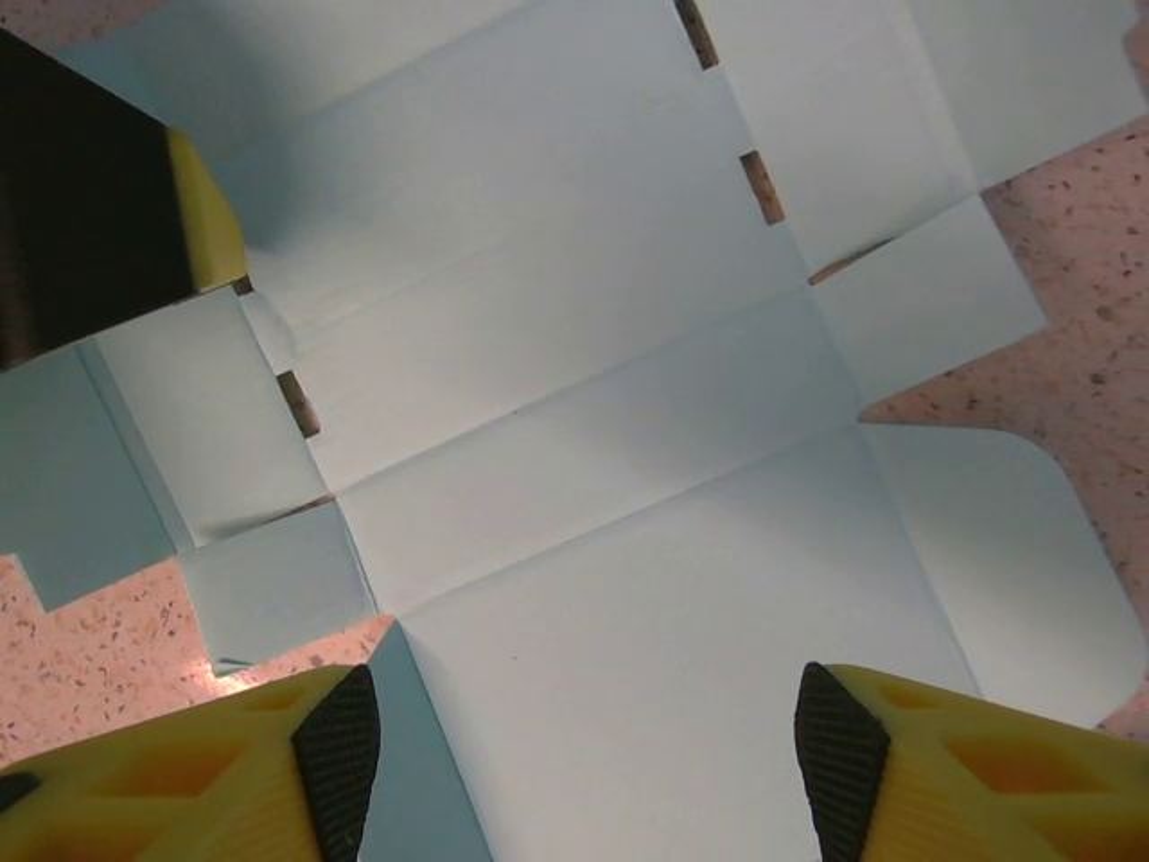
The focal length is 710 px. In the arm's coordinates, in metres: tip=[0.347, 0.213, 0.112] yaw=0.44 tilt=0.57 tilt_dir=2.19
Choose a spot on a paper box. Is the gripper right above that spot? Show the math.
Paper box: at (620, 507)
Spot straight below the gripper: (629, 599)
Gap right in the image: about -0.001 m
Gap up in the image: about 0.025 m
Image right, in the arm's axes = (cos(yaw), sin(yaw)) = (cos(0.44), sin(0.44)) = (0.905, 0.426)
Image up, in the arm's axes = (-sin(yaw), cos(yaw)) = (-0.426, 0.905)
Move = gap right * image right + gap up * image up = -0.001 * (0.905, 0.426) + 0.025 * (-0.426, 0.905) = (-0.012, 0.022) m
Goal = tip + move = (0.347, 0.213) + (-0.012, 0.022) = (0.335, 0.235) m
Distance to move = sqrt((-0.012)^2 + 0.022^2) = 0.025 m
Lined up (within 0.02 m)? 0.025 >= 0.02, so no
